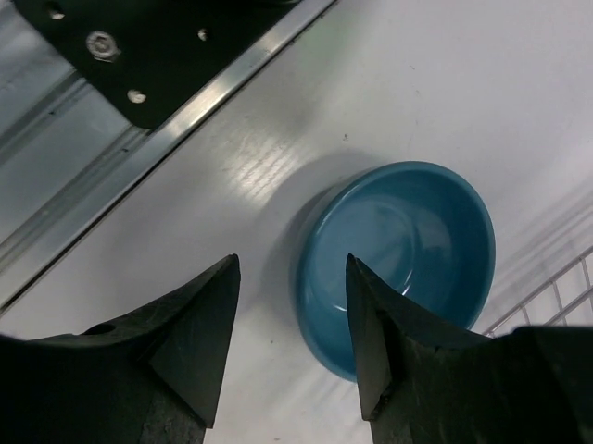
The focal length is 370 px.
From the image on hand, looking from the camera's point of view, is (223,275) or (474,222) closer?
(223,275)

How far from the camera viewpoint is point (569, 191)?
27.1cm

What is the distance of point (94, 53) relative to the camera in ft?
0.483

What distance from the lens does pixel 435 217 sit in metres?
0.213

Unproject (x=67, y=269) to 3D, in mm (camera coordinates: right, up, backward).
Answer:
(-109, -23, -166)

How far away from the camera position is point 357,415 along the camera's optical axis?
0.803ft

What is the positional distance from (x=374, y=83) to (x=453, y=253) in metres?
0.109

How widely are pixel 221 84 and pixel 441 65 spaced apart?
0.129 metres

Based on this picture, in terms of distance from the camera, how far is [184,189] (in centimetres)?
17.7

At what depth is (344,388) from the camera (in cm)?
23.6

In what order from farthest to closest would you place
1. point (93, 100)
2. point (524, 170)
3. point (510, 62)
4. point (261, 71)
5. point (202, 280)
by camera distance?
1. point (524, 170)
2. point (510, 62)
3. point (261, 71)
4. point (93, 100)
5. point (202, 280)

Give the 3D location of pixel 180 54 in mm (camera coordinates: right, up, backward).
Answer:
(-54, 73, -158)

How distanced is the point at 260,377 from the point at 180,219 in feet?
0.344

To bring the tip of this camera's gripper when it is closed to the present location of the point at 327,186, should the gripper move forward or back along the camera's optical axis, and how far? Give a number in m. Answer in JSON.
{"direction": "forward", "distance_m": 0.054}

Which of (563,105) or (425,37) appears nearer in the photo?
(425,37)

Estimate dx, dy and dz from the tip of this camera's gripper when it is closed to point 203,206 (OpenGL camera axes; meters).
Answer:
(-0.045, 0.025, -0.033)

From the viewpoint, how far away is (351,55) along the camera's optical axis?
7.58 inches

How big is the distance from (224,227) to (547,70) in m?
0.234

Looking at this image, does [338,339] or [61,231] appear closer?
[61,231]

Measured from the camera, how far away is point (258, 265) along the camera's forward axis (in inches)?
7.81

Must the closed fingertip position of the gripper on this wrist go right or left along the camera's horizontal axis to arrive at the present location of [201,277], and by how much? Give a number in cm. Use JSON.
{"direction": "left", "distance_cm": 2.8}

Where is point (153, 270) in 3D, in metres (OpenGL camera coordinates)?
(-0.075, -0.025, -0.180)

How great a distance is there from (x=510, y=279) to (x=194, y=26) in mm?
263

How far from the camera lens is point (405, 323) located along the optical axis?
81mm

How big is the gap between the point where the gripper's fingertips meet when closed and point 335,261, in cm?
6.5

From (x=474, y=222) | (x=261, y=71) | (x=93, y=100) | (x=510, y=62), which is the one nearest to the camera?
(x=93, y=100)

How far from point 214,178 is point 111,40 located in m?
0.071
